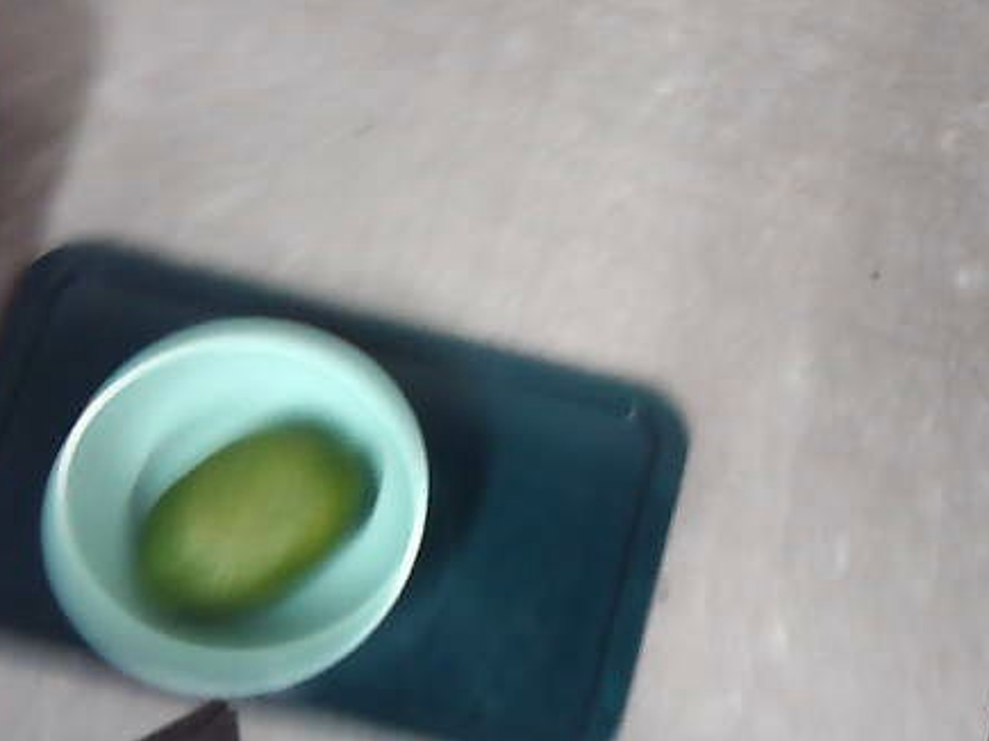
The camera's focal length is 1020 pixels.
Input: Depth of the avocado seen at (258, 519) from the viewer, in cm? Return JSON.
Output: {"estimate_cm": 34.5}
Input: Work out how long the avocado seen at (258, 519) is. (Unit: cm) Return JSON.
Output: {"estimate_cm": 8.2}
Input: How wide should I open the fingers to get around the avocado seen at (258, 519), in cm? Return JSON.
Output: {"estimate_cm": 5.0}
